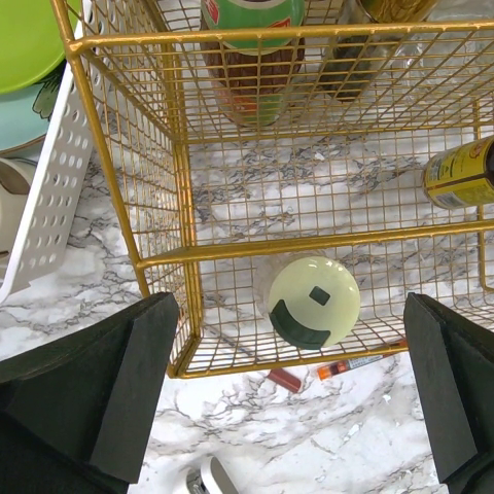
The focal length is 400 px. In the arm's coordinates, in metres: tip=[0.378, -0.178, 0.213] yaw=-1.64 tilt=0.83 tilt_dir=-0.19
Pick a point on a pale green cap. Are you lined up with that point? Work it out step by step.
Pale green cap: at (313, 301)
Spot straight below the gripper: (281, 285)
Error right in the image ≈ 0.017 m
Error up in the image ≈ -0.008 m
Image right, in the arm's axes = (cos(yaw), sin(yaw)) = (cos(-1.64), sin(-1.64)) = (-0.069, -0.998)
Image up, in the arm's axes = (-sin(yaw), cos(yaw)) = (0.998, -0.069)
Move = error right · image right + error up · image up = 0.017 · (-0.069, -0.998) + (-0.008) · (0.998, -0.069) = (-0.009, -0.016) m
Goal = tip + move = (0.378, -0.178) + (-0.009, -0.016) = (0.369, -0.194) m
Length of the move = √((-0.009)² + (-0.016)²) = 0.018 m
Lined up (within 0.02 m)? 0.018 < 0.02, so yes
